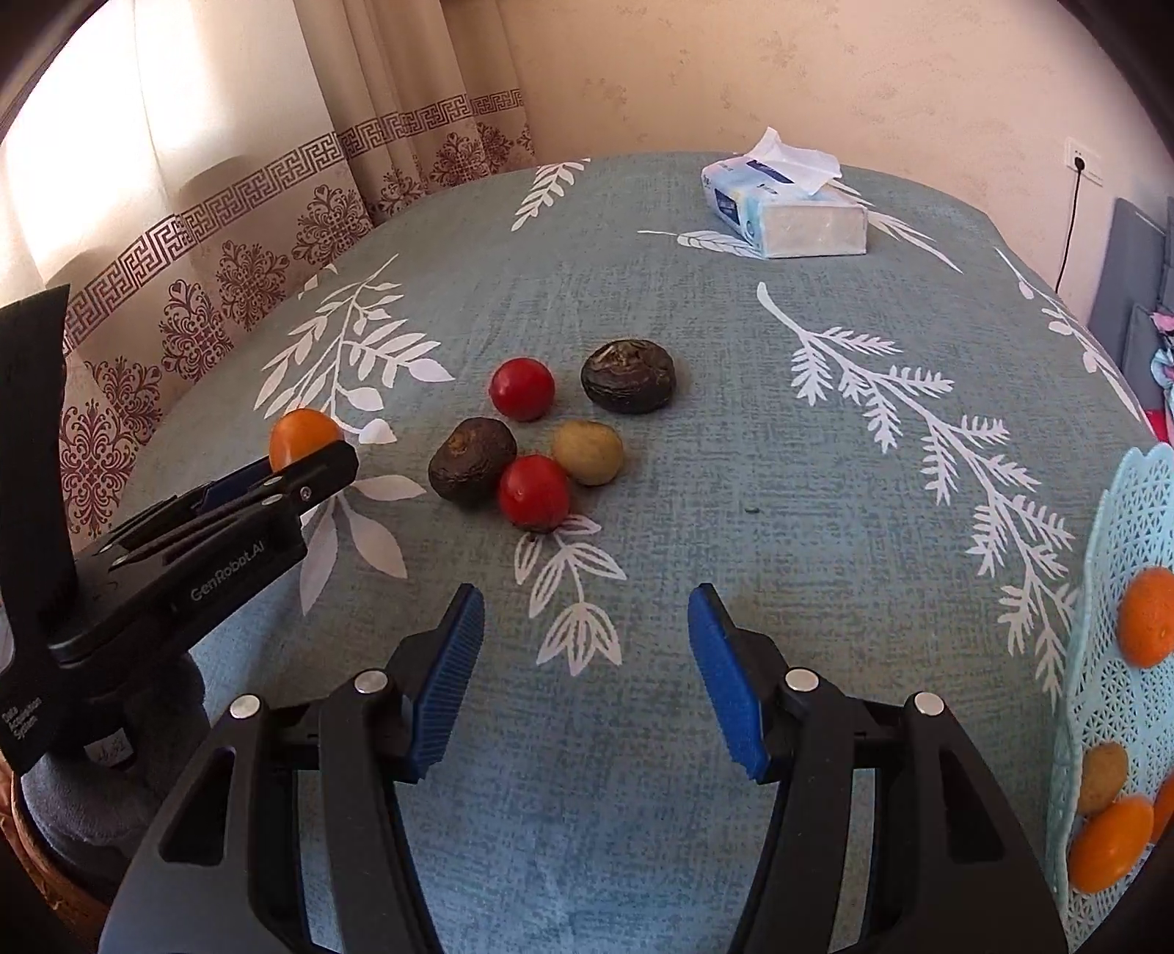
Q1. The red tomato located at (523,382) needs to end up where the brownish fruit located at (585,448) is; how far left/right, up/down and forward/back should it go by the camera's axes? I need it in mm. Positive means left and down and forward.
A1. -27, 32, -31

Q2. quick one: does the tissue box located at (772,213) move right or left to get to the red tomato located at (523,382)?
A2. left

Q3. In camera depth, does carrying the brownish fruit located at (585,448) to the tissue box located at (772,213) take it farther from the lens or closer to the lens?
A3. farther

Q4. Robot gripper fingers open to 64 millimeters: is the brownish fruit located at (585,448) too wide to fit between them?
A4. no

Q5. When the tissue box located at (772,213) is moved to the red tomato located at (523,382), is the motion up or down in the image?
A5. down

